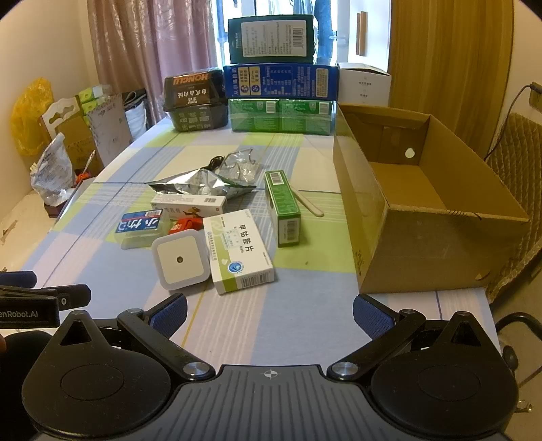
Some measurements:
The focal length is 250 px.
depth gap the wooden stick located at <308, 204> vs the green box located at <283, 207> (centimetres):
9.0
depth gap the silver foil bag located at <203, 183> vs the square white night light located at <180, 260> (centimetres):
12.9
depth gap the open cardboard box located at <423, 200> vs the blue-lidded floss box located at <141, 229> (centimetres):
7.3
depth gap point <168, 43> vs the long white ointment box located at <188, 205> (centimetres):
84.4
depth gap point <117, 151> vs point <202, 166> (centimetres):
69.3
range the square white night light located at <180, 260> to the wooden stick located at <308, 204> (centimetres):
22.6
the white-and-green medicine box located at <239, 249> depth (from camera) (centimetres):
31.3
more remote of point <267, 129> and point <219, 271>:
point <267, 129>
